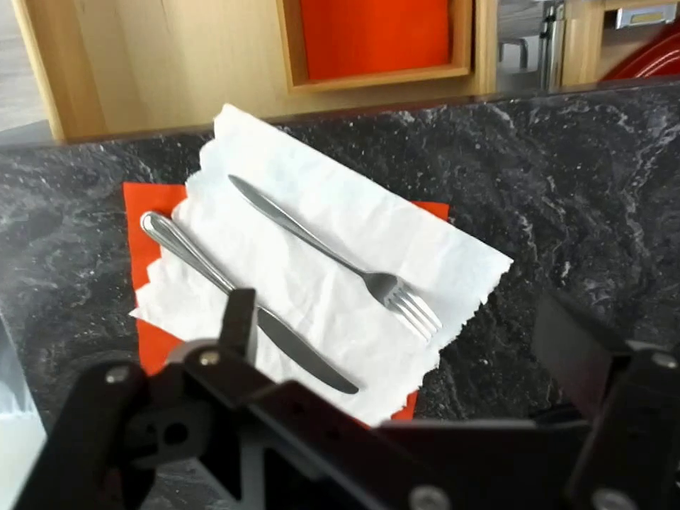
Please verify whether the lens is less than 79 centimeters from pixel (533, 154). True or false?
True
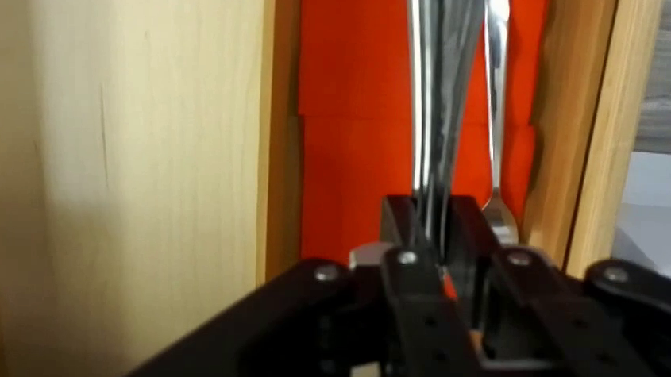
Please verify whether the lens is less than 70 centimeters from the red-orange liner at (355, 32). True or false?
True
